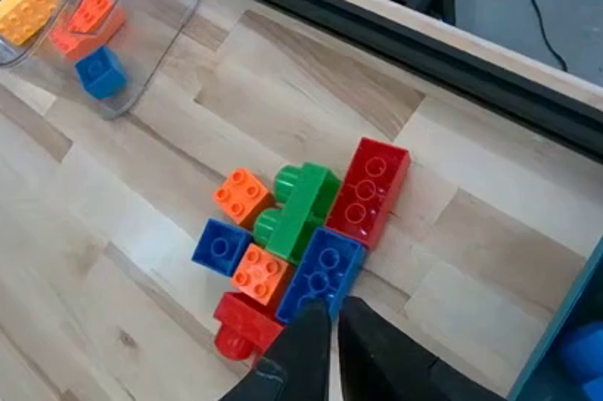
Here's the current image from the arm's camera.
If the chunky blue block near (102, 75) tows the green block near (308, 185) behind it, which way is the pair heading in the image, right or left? Left
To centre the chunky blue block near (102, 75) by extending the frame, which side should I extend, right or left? Left
